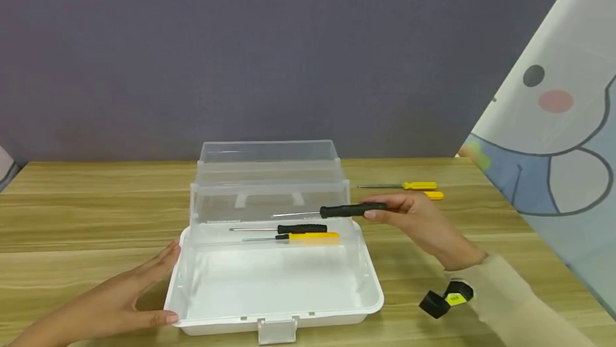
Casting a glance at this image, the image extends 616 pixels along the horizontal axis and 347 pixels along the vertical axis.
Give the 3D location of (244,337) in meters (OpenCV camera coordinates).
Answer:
(-0.084, 0.237, 0.397)

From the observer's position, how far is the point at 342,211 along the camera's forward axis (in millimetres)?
403

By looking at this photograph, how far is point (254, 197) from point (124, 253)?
0.779 ft

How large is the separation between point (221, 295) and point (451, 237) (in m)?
0.317

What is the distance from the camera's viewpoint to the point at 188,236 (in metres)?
0.401

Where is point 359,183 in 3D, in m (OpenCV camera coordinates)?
(0.107, 0.023, 0.642)

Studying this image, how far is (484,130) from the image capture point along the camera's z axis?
26.56 inches

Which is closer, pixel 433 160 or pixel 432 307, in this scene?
pixel 432 307

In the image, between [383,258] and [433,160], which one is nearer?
[383,258]

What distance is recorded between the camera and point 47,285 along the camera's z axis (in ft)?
1.377

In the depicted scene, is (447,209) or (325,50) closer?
(325,50)

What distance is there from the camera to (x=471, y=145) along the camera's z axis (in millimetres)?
720

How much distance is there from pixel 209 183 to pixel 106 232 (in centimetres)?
20.0

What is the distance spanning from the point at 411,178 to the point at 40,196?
74.1 centimetres

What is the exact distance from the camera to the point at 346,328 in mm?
423

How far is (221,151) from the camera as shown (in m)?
0.509

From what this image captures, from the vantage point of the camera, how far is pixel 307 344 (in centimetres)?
40.4

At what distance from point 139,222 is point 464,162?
2.327 feet

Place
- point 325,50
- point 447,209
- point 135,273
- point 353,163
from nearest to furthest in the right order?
point 135,273
point 325,50
point 447,209
point 353,163

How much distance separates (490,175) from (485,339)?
1.304 feet

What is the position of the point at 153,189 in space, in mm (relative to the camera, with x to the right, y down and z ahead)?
(-307, 35, 582)

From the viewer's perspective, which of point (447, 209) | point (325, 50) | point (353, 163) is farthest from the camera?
point (353, 163)

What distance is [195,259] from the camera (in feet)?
1.555
